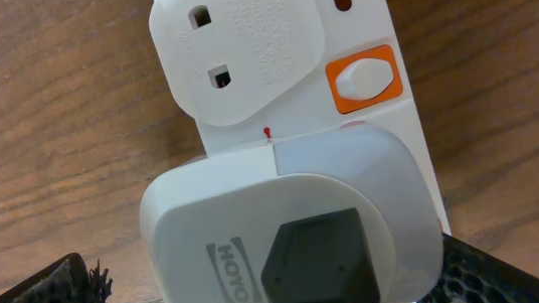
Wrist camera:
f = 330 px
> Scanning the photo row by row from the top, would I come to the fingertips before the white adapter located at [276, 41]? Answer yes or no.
no
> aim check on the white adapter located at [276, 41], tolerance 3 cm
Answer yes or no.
no
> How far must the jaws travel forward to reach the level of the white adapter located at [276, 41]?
1.0 in
